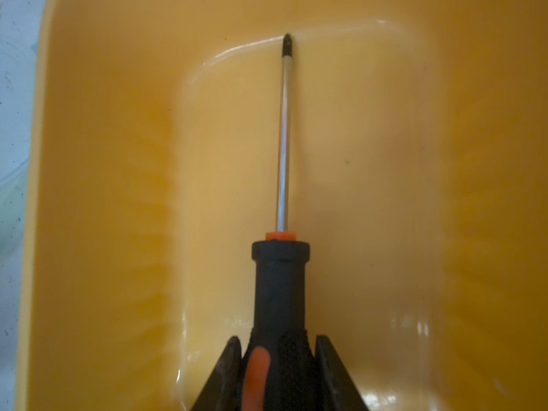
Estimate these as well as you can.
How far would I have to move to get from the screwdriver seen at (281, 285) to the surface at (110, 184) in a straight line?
approx. 8.9 cm
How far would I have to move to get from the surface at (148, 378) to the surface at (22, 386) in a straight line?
approx. 5.0 cm
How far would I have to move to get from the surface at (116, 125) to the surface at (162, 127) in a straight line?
approx. 2.6 cm
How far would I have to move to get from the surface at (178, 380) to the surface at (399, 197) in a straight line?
approx. 15.4 cm
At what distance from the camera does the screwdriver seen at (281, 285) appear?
approx. 9.0 cm
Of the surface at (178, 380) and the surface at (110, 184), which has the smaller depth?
the surface at (110, 184)
